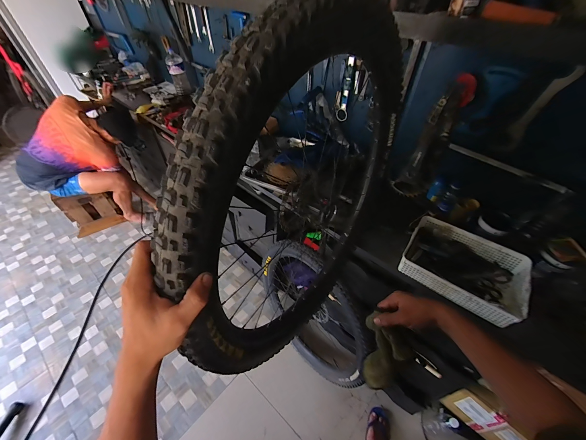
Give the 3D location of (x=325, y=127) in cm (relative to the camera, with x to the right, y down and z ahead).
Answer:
(14.9, -42.1, 114.8)

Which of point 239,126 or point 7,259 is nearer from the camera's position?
point 239,126

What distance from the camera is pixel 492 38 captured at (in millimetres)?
671

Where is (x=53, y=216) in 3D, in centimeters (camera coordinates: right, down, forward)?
(-202.3, -2.5, 213.3)

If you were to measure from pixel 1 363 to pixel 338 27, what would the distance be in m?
2.196

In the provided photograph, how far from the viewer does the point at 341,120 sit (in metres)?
1.133

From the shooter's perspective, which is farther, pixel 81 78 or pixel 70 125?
pixel 81 78

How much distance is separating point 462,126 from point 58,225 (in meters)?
2.796

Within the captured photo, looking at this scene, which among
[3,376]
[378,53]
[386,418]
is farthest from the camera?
[3,376]

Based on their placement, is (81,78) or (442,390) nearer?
(442,390)

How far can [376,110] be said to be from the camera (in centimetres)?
63.3

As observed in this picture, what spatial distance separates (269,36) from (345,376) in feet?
4.141

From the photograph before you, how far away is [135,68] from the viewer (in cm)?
203.2

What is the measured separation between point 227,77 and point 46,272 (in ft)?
7.666

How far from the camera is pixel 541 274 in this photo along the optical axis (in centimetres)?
84.5

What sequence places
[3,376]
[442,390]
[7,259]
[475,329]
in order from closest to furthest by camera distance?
1. [475,329]
2. [442,390]
3. [3,376]
4. [7,259]

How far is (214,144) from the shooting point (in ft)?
0.769

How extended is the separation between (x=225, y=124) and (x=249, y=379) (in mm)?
1427

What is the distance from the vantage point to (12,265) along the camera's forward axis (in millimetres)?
1809

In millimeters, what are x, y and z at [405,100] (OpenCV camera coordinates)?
(416, -442, 934)

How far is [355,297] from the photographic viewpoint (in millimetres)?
989

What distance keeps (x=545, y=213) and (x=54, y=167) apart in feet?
7.942

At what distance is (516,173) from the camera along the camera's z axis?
2.691ft
